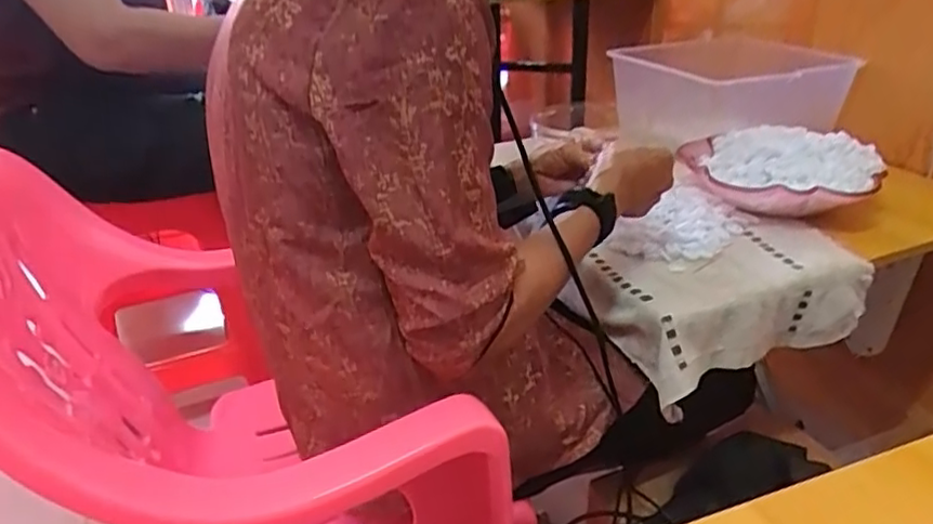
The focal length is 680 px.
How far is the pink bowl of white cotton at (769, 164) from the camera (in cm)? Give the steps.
Opposite edges: (676, 158), (887, 171)
Real size ≈ 27.6 cm
Size in the image = √((887 − 676)² + (171 − 158)²) = 211 px
Distance = focal length × real size ÷ size in the image = 680 × 27.6 ÷ 211 = 88.9 cm
